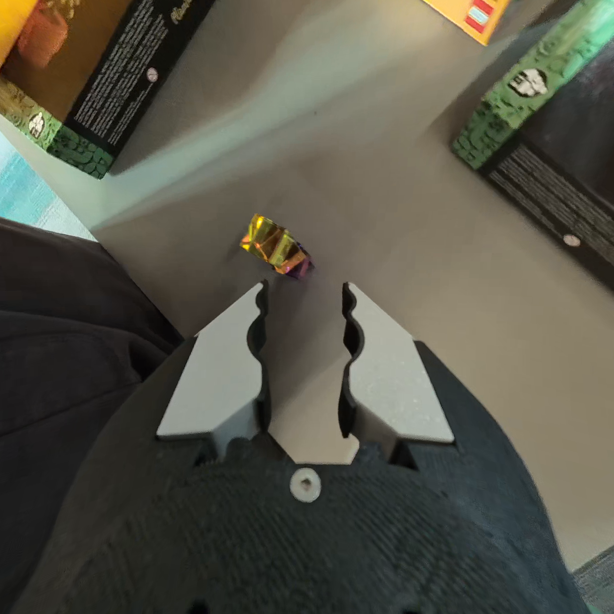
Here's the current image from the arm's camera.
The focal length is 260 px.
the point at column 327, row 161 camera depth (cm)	26
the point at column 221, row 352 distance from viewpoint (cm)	9
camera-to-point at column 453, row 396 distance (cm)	7
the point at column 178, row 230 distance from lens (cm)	29
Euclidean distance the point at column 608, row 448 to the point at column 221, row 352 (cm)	33
